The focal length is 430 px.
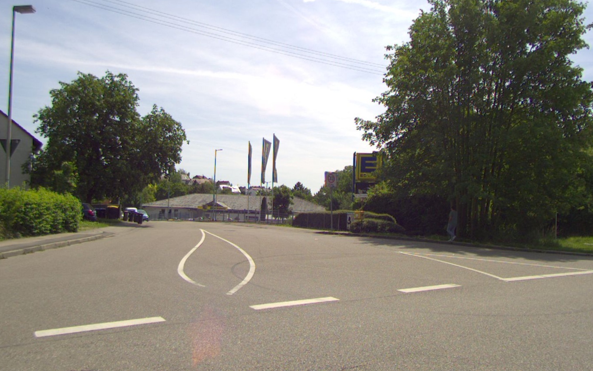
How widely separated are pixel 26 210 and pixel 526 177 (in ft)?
71.3

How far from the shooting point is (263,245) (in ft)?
49.1

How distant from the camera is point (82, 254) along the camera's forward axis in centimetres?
1122

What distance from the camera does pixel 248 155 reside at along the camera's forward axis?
44.4 metres

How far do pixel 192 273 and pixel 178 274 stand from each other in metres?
0.31

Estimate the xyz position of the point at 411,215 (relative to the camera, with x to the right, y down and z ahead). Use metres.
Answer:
(8.29, 2.15, 32.39)

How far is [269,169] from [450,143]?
54.7 feet

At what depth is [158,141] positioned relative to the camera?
33654 millimetres

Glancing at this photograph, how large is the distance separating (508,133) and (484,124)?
317cm

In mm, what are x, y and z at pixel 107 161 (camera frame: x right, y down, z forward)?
(-14377, -1751, 31879)

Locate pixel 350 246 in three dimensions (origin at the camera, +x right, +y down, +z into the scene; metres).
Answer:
(1.83, 2.06, 15.19)

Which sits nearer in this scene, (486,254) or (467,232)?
(486,254)

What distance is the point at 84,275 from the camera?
8007mm

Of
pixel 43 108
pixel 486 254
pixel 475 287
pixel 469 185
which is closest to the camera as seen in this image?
pixel 475 287

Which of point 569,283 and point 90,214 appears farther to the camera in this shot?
point 90,214

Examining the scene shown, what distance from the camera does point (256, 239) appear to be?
57.2ft

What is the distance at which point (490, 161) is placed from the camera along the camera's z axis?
23.8m

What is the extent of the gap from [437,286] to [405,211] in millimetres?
24715

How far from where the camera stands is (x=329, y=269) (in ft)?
32.3

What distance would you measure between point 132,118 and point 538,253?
102 feet

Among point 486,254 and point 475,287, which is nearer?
point 475,287

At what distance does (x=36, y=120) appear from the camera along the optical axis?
112ft

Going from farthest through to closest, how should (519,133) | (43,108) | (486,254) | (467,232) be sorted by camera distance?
(43,108), (467,232), (519,133), (486,254)
